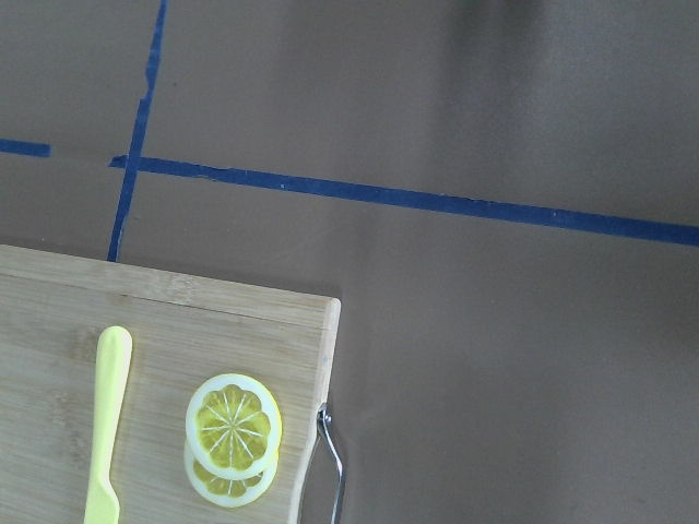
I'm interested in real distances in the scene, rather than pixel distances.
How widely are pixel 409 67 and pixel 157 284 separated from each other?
0.21 metres

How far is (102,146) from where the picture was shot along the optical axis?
35.9 cm

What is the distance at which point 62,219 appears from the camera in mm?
362

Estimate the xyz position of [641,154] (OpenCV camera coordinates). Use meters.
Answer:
(0.157, -0.057, 0.272)

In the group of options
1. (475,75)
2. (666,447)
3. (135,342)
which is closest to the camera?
(666,447)

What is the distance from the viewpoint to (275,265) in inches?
12.53

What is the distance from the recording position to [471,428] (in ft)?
0.93

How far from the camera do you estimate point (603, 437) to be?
0.27 meters

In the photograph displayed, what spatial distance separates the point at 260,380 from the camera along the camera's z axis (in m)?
0.30

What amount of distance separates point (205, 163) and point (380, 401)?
7.52 inches

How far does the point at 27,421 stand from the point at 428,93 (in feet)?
1.10

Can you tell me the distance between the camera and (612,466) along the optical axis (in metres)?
0.26

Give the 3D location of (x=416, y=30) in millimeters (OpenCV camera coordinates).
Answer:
(40, -141, 308)

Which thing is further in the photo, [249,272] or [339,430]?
[249,272]

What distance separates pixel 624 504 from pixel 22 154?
1.488 ft

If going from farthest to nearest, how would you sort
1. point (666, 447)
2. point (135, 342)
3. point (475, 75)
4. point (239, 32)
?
point (239, 32)
point (135, 342)
point (475, 75)
point (666, 447)

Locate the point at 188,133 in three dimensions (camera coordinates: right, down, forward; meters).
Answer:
(-0.110, -0.086, 0.342)

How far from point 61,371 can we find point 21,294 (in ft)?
0.21

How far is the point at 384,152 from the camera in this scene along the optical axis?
12.09 inches

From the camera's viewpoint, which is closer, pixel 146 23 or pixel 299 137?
pixel 299 137

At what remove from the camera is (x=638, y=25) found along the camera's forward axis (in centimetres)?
27.8

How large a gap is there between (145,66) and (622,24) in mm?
305

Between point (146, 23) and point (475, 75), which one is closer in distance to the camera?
point (475, 75)
